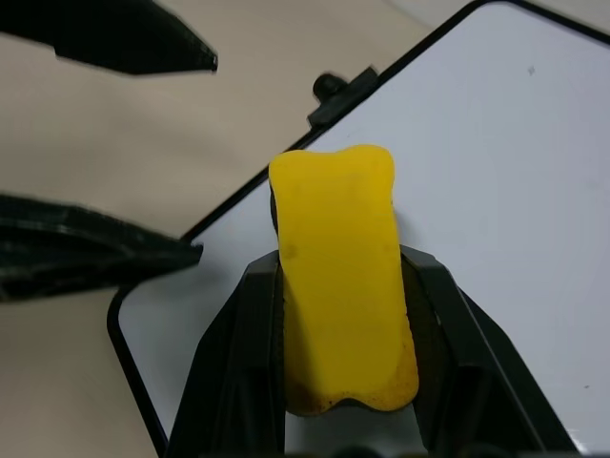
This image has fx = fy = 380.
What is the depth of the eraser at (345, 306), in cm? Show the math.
Actual size ~ 6.1 cm
Edges: (334, 152), (353, 399)
Size in the image = sqrt((353 - 334)**2 + (399 - 152)**2) = 248 px
Distance = focal length * actual size / size in the image = 380 * 6.1 / 248 = 9.3 cm
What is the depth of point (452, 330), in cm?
6.6
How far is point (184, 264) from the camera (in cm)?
9.7
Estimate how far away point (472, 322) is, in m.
0.068
